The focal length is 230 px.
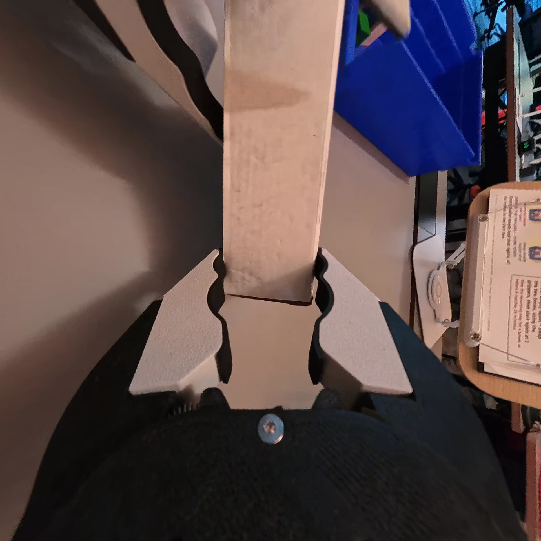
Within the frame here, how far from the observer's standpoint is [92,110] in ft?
0.517

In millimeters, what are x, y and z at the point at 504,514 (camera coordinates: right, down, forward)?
(43, 45, 42)

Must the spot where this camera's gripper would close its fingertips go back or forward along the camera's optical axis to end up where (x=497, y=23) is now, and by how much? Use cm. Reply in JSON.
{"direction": "forward", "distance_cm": 333.1}

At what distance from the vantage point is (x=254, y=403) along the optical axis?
23.1cm

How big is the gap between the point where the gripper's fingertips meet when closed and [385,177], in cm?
34.9

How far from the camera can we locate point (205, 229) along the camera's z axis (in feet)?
0.671

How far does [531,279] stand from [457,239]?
1670mm

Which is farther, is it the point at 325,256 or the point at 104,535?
the point at 325,256

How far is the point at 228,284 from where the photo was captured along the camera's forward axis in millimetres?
132

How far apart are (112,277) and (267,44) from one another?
0.548 ft

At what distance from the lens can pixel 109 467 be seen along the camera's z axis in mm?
44

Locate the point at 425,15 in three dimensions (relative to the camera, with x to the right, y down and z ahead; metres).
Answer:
(0.240, -0.394, 0.352)

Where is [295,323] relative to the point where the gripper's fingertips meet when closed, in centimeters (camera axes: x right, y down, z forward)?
(3.0, 7.6, 11.4)

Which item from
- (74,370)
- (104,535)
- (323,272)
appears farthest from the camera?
(74,370)

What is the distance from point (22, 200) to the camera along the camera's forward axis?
0.137 meters

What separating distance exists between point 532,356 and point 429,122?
353 mm

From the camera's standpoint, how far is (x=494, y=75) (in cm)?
150.3

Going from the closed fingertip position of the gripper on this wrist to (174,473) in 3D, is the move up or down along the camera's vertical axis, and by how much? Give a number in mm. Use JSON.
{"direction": "down", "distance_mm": 53}

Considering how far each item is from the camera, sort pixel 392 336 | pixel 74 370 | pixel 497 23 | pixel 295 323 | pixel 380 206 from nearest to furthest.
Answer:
pixel 392 336, pixel 74 370, pixel 295 323, pixel 380 206, pixel 497 23

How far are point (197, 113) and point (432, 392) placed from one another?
155 millimetres

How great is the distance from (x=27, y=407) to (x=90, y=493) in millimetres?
154

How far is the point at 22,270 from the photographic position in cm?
13.6

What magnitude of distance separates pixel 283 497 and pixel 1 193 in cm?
20.2

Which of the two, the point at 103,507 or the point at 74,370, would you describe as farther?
the point at 74,370

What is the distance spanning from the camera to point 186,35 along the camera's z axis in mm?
115

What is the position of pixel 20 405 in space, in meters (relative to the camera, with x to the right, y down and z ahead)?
(-0.148, 0.080, 0.135)

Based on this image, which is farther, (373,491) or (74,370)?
(74,370)
